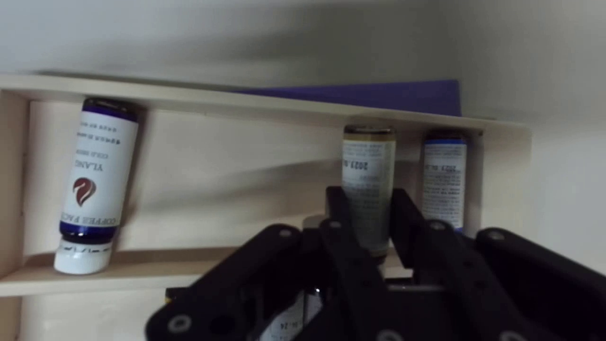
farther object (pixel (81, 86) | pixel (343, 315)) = pixel (81, 86)
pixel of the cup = cup not found
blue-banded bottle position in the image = (443, 184)
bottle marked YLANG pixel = (96, 166)
